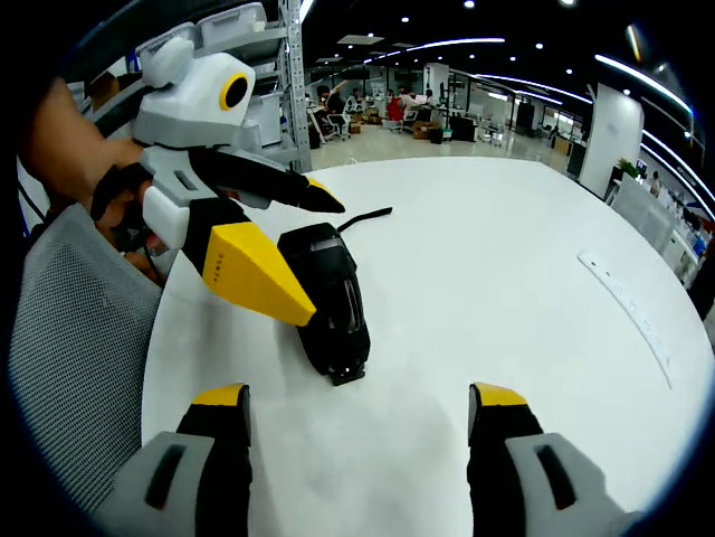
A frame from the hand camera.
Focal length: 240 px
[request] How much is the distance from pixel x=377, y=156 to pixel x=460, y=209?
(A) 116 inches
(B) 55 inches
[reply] A
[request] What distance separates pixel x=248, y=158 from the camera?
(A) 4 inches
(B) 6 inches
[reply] B
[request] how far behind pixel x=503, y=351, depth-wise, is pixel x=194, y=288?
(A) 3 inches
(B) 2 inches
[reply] A
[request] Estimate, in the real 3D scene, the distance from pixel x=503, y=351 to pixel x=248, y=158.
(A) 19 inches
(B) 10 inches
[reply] B
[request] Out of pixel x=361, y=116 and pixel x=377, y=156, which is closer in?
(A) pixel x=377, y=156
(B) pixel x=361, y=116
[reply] A
